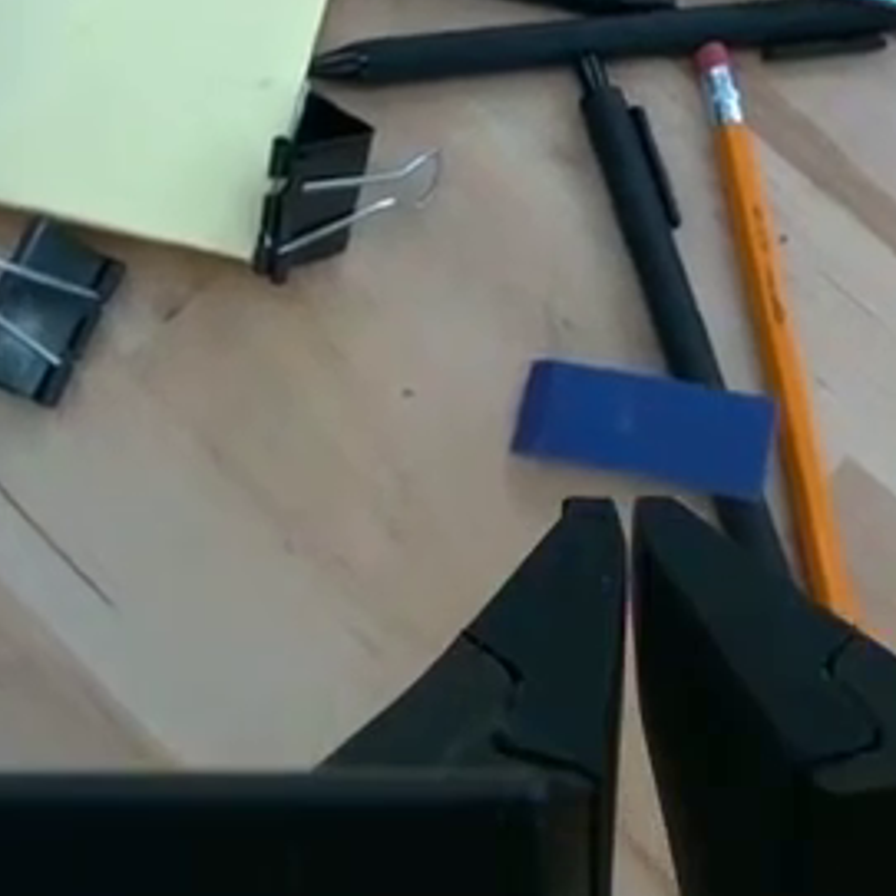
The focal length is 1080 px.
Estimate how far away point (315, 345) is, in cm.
22.2
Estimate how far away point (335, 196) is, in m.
0.213
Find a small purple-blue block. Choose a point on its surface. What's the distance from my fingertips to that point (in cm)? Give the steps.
Where the fingertips would meet: at (648, 560), depth ≈ 10.9 cm
Small purple-blue block: at (643, 421), depth ≈ 21.3 cm
Forward = object depth - fingertip depth = 21.3 - 10.9 = 10.4 cm
Right of the fingertips ≈ 0.9 cm
Down from the fingertips ≈ -1.0 cm
Total distance = √(forward² + right² + down²) = √(10.4² + 0.9² + (-1.0)²) = 10.5 cm
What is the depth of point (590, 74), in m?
0.238
